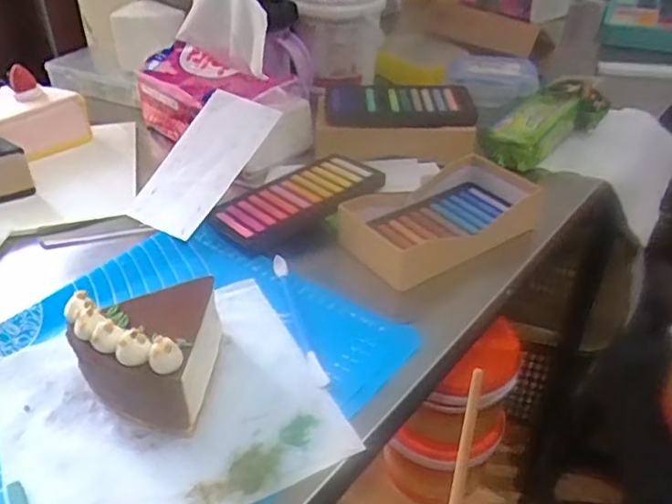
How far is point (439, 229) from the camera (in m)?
0.53
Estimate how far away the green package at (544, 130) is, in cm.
68.1
